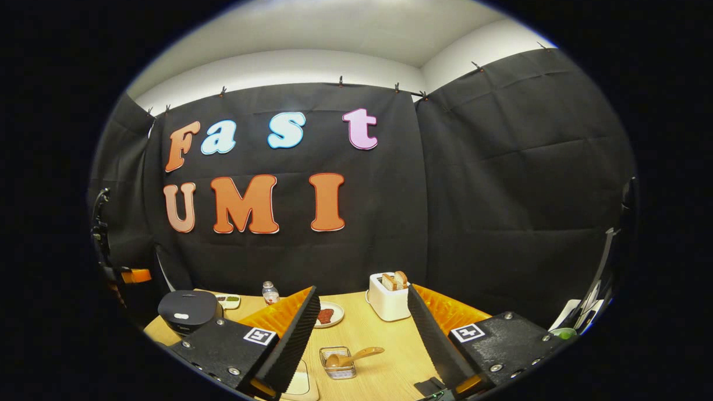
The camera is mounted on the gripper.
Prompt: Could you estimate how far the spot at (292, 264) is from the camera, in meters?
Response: Close to 0.793m.

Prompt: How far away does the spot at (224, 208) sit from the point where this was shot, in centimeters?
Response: Looks like 72.1cm.

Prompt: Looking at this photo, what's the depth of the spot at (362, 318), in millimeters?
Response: Around 560mm.

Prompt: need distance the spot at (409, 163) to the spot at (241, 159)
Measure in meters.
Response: Best guess: 0.862m.

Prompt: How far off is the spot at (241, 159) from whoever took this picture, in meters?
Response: The spot at (241, 159) sits about 0.751m away.

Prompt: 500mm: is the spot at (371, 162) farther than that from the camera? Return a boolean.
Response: true

